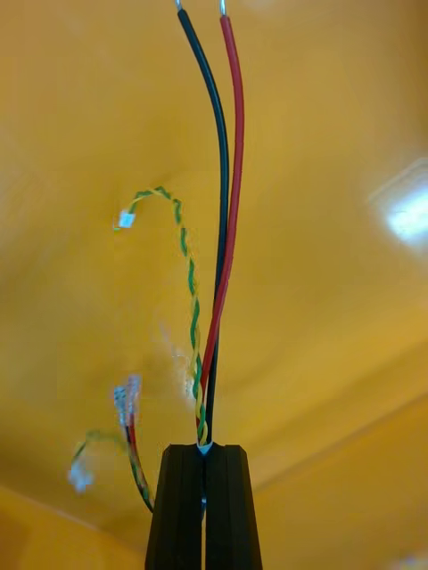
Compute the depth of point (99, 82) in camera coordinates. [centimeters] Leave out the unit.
11.1
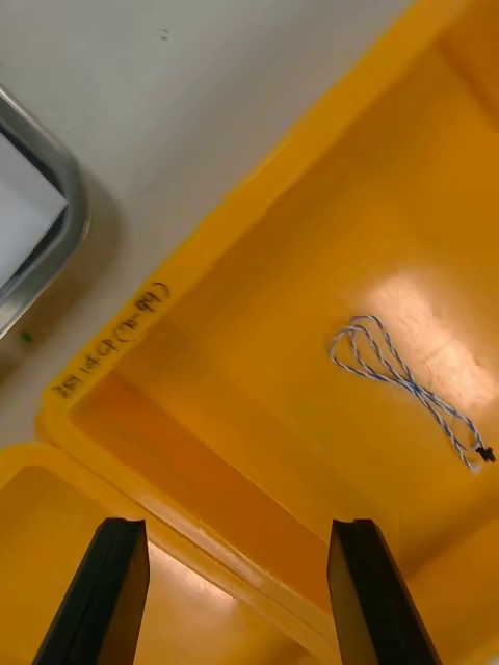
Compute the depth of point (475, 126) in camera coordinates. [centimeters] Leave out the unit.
23.1
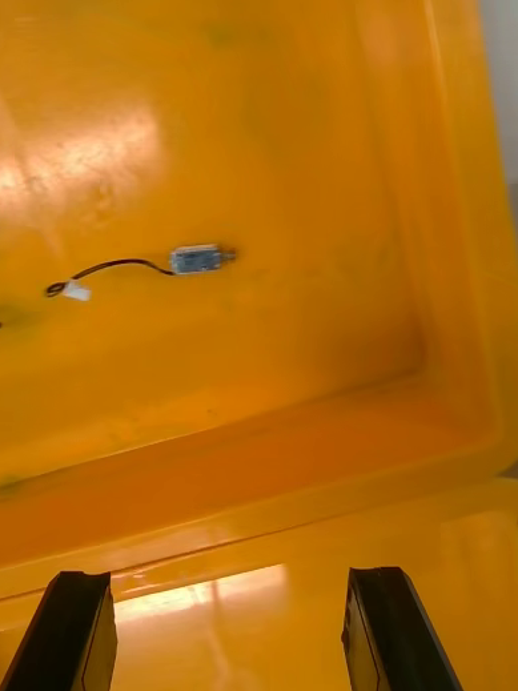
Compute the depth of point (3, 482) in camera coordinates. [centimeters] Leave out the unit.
27.0
